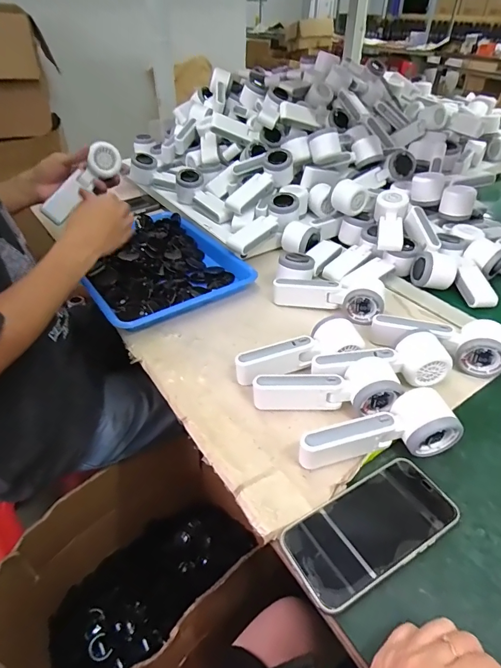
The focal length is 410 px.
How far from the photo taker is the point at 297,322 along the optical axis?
0.635 m

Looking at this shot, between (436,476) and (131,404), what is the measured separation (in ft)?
1.651

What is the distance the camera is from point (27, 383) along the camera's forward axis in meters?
0.596

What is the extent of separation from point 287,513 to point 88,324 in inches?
22.37

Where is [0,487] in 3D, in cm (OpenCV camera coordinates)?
(-38.8, 23.8, 63.1)

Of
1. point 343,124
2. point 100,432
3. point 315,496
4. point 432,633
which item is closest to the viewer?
point 432,633

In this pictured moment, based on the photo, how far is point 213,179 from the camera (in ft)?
2.927

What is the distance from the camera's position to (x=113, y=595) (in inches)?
32.24

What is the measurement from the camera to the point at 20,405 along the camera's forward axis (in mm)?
606

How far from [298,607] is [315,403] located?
266mm

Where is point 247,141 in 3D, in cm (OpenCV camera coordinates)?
(-0.8, -44.3, 93.3)

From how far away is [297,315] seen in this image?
64.8 centimetres

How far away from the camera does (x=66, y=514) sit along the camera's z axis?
723mm

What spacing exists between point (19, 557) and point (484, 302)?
2.803 ft

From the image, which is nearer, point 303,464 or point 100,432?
point 303,464

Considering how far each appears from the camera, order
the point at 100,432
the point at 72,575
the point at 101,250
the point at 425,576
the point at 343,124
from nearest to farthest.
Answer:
the point at 425,576 < the point at 101,250 < the point at 100,432 < the point at 72,575 < the point at 343,124

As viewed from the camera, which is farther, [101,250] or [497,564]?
[101,250]

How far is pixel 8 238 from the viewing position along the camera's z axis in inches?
25.12

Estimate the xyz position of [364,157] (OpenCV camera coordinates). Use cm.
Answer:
(24.5, -37.9, 87.3)

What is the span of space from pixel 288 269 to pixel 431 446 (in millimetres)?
341

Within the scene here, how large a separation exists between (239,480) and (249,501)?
0.090 ft

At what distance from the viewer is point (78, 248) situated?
1.815 feet

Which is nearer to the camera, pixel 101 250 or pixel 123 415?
pixel 101 250
